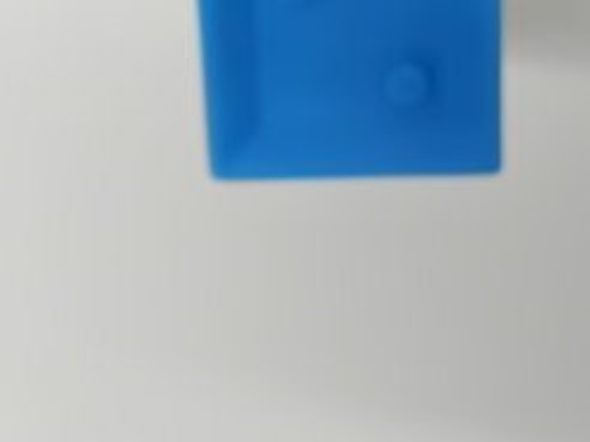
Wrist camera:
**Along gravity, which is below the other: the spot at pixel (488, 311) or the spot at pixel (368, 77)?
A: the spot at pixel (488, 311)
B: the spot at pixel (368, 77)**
A: the spot at pixel (488, 311)

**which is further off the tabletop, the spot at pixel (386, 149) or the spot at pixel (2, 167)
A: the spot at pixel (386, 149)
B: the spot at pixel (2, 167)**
A: the spot at pixel (386, 149)

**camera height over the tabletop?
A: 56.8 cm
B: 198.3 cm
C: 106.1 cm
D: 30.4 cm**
D: 30.4 cm

